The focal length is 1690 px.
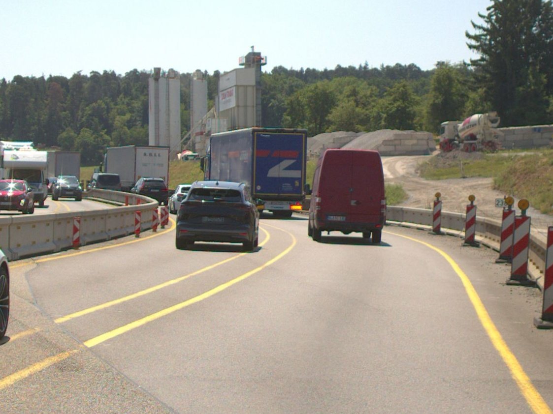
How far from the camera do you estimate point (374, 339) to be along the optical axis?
56.2 feet

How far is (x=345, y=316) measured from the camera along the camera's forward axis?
20.0 m

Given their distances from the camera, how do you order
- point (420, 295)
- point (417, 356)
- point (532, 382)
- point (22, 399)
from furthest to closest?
point (420, 295), point (417, 356), point (532, 382), point (22, 399)

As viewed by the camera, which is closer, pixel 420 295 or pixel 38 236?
pixel 420 295

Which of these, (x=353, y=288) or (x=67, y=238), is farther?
(x=67, y=238)

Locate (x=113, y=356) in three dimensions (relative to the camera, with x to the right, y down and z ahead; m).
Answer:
(-1.37, 1.25, 14.16)

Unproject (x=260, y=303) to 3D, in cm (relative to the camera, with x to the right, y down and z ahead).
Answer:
(-21, 122, 2139)

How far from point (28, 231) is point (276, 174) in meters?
46.2

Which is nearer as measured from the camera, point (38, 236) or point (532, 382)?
point (532, 382)

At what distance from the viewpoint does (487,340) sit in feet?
58.0

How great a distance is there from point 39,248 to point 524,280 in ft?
29.7

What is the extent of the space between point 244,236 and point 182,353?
23366 millimetres

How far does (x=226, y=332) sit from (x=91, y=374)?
13.7ft

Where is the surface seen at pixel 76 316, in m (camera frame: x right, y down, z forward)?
(-2.14, 1.17, 18.00)

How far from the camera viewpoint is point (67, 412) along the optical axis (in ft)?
35.7

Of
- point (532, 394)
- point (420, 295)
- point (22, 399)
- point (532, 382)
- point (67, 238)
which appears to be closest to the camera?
point (22, 399)

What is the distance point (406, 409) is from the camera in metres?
11.7

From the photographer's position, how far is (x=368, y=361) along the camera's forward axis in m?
14.8

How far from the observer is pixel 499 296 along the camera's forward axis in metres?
25.5

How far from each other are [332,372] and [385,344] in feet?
8.59

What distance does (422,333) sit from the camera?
18.2 m

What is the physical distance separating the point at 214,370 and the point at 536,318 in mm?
8491

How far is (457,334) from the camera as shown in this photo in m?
18.2
